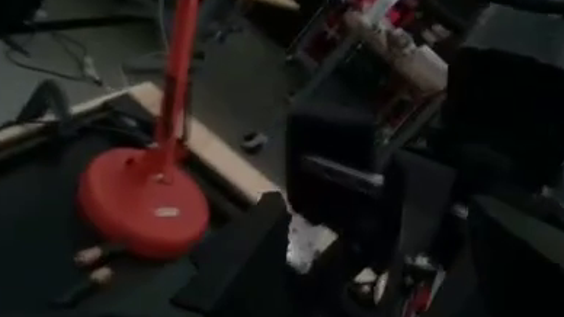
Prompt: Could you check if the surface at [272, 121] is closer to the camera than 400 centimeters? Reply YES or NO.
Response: YES

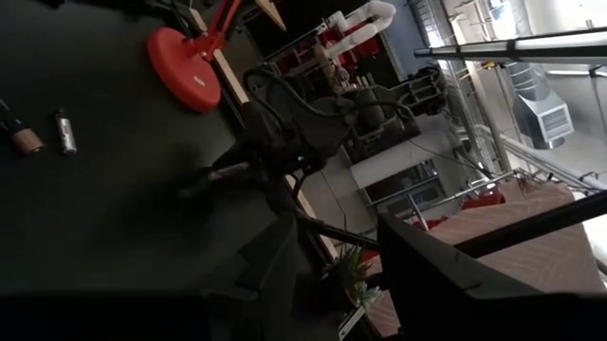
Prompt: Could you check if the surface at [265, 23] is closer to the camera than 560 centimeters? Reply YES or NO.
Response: YES

